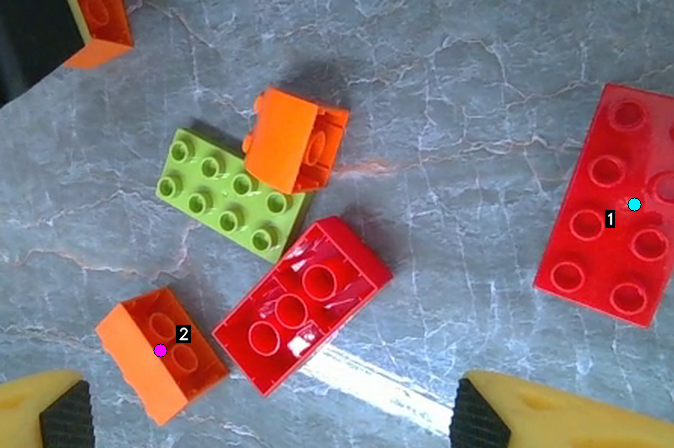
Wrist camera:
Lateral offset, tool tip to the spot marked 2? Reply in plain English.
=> Centering the tool tip on the spot marked 2 calls for a sideways translation of 0.04 m to the left.
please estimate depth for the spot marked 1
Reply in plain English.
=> Measured from the camera, the spot marked 1 is 0.16 m away.
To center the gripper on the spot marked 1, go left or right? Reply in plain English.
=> From the hand's current position, the spot marked 1 is to the right.
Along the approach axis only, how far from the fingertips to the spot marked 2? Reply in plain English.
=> The remaining forward travel before the fingers are even with the spot marked 2 is 0.11 m.
